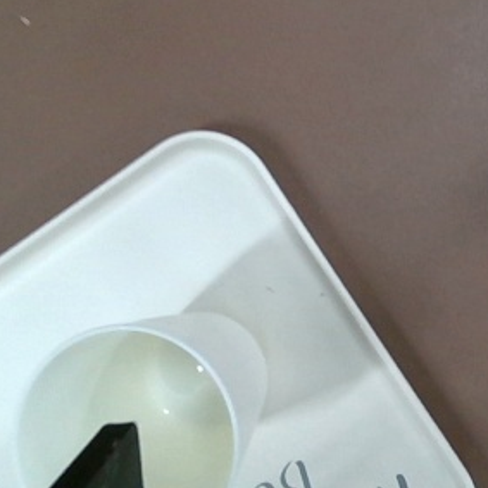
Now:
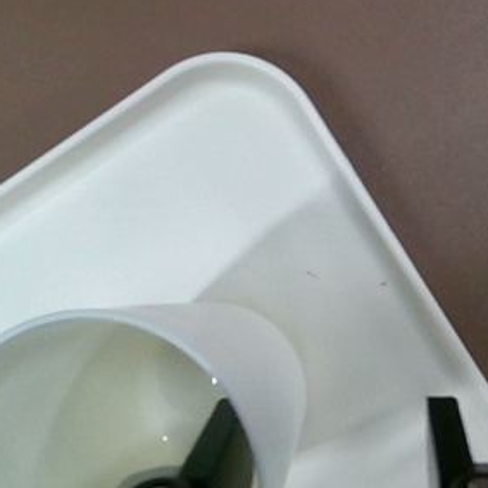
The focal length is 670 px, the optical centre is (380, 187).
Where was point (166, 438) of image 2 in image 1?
[167, 412]
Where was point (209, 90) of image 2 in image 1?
[190, 156]
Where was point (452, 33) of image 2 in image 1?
[367, 111]
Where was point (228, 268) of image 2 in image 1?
[208, 286]
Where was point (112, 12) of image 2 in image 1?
[116, 98]
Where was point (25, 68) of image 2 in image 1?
[50, 140]
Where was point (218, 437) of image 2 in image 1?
on the gripper
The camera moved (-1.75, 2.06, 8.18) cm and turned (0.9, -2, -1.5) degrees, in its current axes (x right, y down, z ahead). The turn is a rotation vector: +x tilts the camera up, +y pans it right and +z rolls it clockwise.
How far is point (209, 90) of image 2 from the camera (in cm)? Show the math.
In image 1: (190, 156)
Lens distortion: small
With the camera's turn undone = (190, 156) rotated by (-0.9, 2, 1.5) degrees = (216, 162)
Shift in y = 162 - 90 = 72 px
Pixels from centre = 162 - 187 = -25 px
Depth = (focal length * move down - pixels from centre * move ahead) / shift = (670 * 2.06 - (-25) * 8.18) / 72 = (1380.2 - (-204.5)) / 72 = 1584.7 / 72 = 22.0 cm
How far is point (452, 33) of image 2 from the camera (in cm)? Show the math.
In image 1: (367, 111)
Lens distortion: small
With the camera's turn undone = (367, 111) rotated by (-0.9, 2, 1.5) degrees = (392, 122)
Shift in y = 122 - 33 = 89 px
Pixels from centre = 122 - 187 = -65 px
Depth = (focal length * move down - pixels from centre * move ahead) / shift = (670 * 2.06 - (-65) * 8.18) / 89 = (1380.2 - (-531.7)) / 89 = 1911.9 / 89 = 21.5 cm
